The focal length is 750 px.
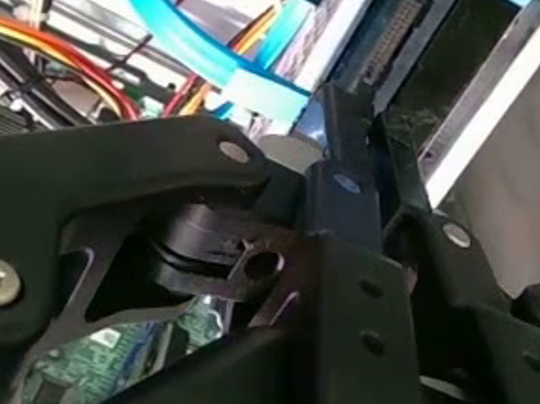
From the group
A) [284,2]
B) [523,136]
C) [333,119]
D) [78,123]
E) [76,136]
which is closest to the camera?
[76,136]

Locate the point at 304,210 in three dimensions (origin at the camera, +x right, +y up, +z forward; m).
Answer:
(0.005, -0.001, 0.110)

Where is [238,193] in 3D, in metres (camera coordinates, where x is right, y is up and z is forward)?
(-0.004, 0.001, 0.106)

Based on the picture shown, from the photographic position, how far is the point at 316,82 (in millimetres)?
171

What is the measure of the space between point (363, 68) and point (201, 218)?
0.077 meters

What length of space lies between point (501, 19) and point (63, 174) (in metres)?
0.105

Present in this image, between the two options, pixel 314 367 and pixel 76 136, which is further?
pixel 76 136

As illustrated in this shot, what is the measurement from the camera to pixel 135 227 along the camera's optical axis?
0.105m

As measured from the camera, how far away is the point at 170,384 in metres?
0.077

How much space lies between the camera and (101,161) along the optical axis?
9.5 centimetres

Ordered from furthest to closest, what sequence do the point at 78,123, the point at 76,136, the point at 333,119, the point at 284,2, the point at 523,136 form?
the point at 523,136 → the point at 78,123 → the point at 284,2 → the point at 333,119 → the point at 76,136

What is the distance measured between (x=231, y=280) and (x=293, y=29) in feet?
0.458

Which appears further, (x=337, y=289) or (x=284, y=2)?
(x=284, y=2)

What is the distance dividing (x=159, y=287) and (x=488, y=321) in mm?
48

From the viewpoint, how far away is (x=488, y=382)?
0.292 ft

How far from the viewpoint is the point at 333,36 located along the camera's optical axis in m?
0.166

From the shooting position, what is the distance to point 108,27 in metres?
0.323

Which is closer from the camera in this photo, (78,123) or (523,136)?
(78,123)

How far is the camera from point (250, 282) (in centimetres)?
11.2

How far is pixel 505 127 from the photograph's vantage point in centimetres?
30.7

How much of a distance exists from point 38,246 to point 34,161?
0.016 m

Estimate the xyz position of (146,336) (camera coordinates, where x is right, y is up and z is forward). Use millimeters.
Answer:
(-61, -66, 372)
